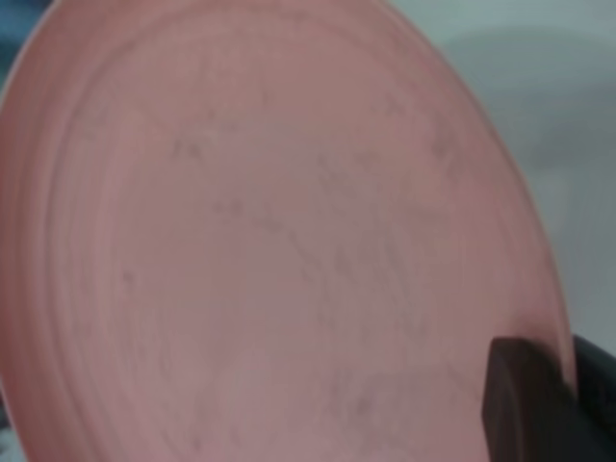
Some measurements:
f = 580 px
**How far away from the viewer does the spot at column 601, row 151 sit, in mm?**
203 mm

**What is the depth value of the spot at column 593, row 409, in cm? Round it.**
11 cm

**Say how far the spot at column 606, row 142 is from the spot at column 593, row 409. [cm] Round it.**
12 cm

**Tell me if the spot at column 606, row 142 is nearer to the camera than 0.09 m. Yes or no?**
no

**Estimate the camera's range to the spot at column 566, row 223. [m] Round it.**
0.21 m

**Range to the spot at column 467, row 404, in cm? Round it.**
15 cm

